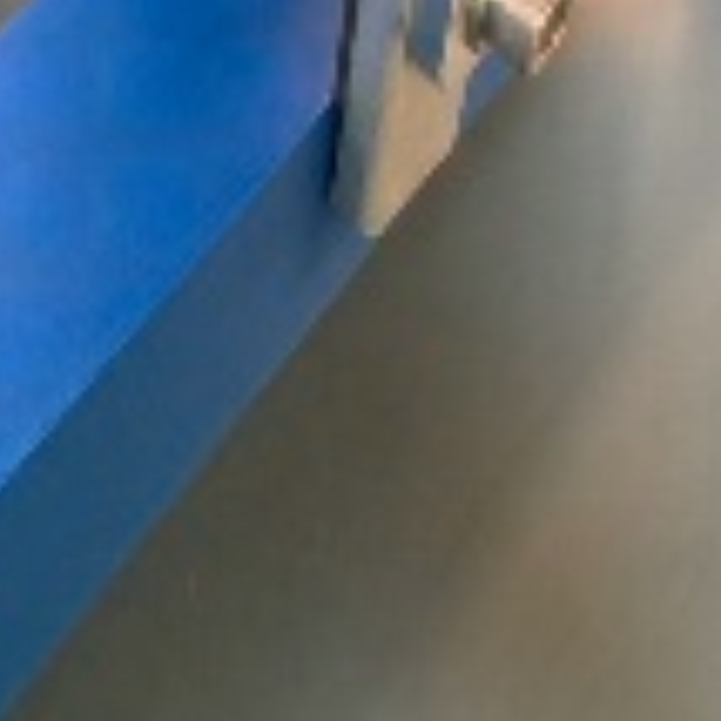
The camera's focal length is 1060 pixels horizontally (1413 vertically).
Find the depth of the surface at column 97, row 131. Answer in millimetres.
approximately 140 mm
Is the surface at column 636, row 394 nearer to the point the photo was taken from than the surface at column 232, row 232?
nope
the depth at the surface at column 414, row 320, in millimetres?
approximately 192 mm
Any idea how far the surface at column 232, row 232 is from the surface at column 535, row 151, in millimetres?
approximately 89 mm
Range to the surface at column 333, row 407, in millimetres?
approximately 183 mm
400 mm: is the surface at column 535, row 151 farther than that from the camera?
nope
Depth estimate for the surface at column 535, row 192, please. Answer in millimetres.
approximately 205 mm
